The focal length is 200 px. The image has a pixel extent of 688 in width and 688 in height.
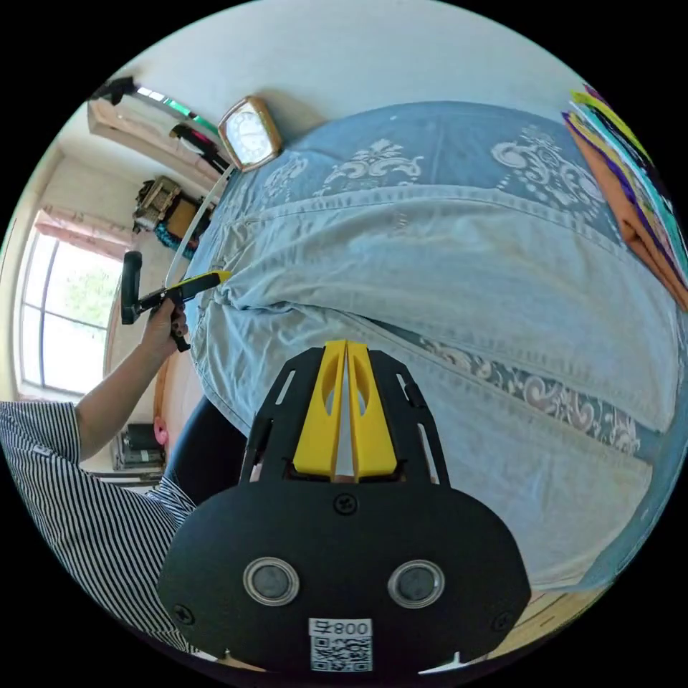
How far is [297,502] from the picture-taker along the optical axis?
0.153 ft

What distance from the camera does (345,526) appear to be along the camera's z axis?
0.042 m

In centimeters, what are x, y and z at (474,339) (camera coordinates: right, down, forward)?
(20.5, -1.6, 28.6)

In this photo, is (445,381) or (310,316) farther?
(310,316)

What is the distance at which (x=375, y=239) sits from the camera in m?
0.411

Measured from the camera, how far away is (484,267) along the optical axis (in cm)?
29.1

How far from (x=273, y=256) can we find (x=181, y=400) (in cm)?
349.4

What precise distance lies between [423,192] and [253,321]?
54.6cm

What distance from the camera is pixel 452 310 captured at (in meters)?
0.310

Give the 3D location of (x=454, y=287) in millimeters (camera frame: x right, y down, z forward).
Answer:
(189, -107, 314)

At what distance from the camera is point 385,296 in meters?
0.376

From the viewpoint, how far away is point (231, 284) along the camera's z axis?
0.603 m

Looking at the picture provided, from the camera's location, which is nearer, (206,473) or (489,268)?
(489,268)

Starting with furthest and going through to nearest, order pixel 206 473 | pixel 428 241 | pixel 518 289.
pixel 206 473, pixel 428 241, pixel 518 289

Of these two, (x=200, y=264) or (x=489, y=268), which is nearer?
(x=489, y=268)

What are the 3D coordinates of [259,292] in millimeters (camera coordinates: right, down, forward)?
(-239, -154, 508)

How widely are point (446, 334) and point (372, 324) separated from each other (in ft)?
0.447

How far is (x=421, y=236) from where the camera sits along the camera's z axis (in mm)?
360

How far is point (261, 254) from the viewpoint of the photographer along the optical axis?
0.608 meters

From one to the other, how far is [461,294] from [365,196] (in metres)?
0.381

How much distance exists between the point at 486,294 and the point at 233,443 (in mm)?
849

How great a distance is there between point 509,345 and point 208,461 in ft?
2.931

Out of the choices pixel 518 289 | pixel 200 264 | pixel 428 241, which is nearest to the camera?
pixel 518 289
